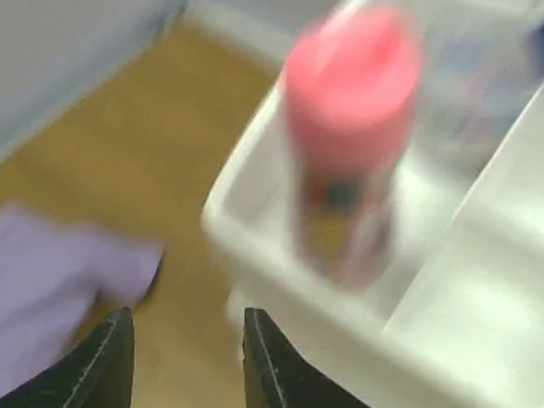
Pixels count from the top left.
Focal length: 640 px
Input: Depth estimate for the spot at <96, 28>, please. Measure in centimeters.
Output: ~74.1 cm
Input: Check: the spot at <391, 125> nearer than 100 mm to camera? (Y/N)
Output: N
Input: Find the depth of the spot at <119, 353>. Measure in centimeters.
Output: ~11.5 cm
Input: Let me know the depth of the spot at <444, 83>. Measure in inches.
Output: ~11.5 in
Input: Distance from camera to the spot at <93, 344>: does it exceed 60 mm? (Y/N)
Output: Y
